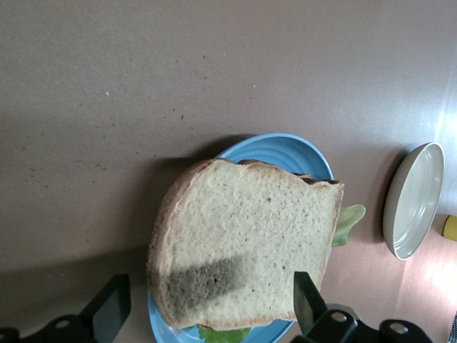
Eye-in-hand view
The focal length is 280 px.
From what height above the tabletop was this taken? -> 16.9 cm
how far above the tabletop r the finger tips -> 5.0 cm
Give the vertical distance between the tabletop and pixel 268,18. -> 0.0 cm
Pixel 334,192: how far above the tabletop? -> 6.4 cm
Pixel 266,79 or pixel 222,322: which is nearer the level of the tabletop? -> pixel 266,79
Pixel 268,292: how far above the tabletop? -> 5.7 cm
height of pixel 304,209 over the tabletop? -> 5.8 cm
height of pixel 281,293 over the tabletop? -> 6.0 cm
